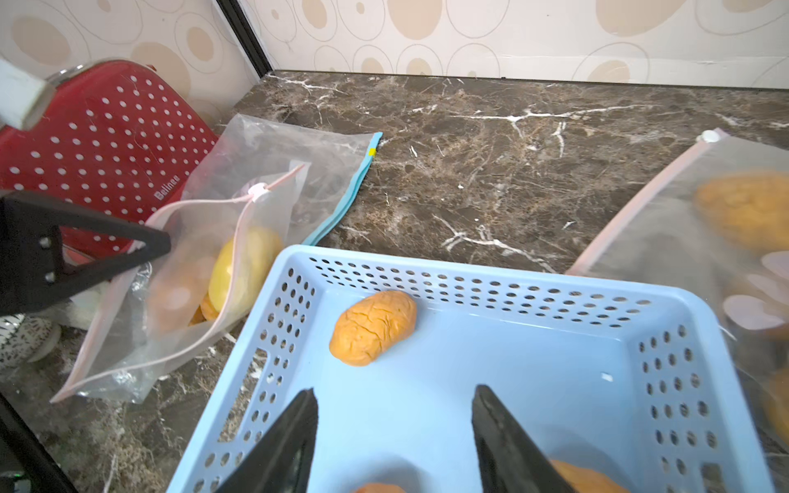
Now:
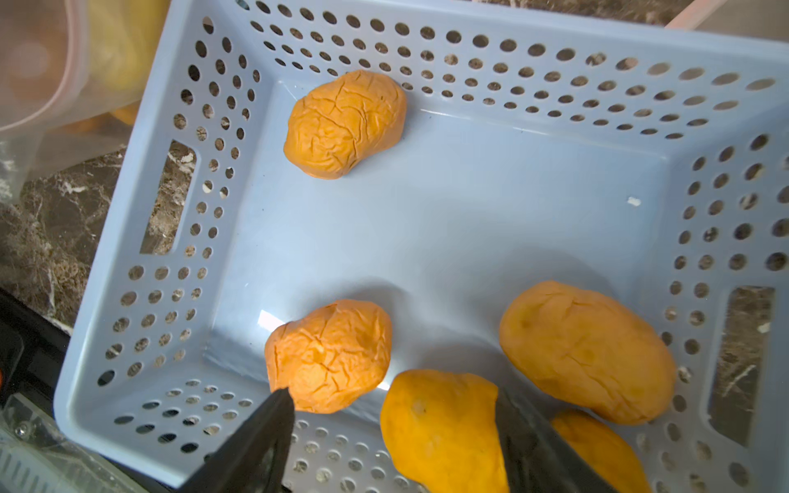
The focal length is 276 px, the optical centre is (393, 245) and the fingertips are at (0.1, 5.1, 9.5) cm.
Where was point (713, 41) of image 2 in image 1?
[600, 282]
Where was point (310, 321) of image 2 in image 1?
out of view
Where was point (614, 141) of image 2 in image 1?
[575, 329]
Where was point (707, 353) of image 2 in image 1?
out of view
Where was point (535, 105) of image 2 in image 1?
[507, 307]
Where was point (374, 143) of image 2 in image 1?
[394, 339]
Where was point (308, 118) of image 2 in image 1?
[349, 327]
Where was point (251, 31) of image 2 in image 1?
[315, 270]
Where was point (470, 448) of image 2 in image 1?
out of view
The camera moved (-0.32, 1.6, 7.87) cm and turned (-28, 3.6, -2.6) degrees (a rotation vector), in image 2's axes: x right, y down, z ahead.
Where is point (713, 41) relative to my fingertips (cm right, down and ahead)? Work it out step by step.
Same point in image 1: (600, 282)
Lens distortion: small
Corrected for the turn = (600, 282) rotated by (28, -3.6, 2.6) degrees = (584, 153)
Shift in x = 584 - 713 = -129 px
Pixels from centre = 584 - 393 = 191 px
Depth = (focal length × move right - pixels from centre × move ahead) / shift = (276 × (-0.32) - 191 × 7.87) / (-129) = (-88.32 - 1503.17) / (-129) = -1591.49 / (-129) = 12.3 cm
Right of the camera ≈ 14.3 cm
Down from the camera ≈ -8.5 cm
Offset = (right, down, depth) - fingertips = (14.3, -8.5, 12.3) - (0.1, 5.1, 9.5) = (14.2, -13.6, 2.8) cm
Is that point where the fingertips would close? no
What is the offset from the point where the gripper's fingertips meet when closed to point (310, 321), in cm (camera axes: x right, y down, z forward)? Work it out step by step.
Same point in image 1: out of view, so can't triangulate
Estimated depth ≈ 17.2 cm
Right of the camera ≈ -5.2 cm
Down from the camera ≈ 4.4 cm
Offset = (right, down, depth) - fingertips = (-5.2, 4.4, 17.2) - (0.1, 5.1, 9.5) = (-5.3, -0.7, 7.7) cm
Is that point where the fingertips would close? no
